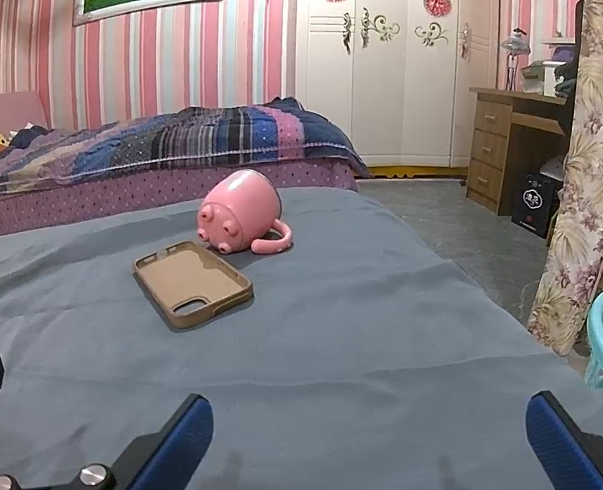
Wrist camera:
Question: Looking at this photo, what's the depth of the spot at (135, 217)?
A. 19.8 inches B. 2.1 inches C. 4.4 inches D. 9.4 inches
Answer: A. 19.8 inches

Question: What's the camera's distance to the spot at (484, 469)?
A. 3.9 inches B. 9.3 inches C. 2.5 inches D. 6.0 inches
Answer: D. 6.0 inches

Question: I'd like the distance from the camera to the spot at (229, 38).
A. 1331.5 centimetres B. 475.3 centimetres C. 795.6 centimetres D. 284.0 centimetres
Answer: D. 284.0 centimetres

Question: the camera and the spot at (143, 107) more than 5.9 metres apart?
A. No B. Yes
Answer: A. No

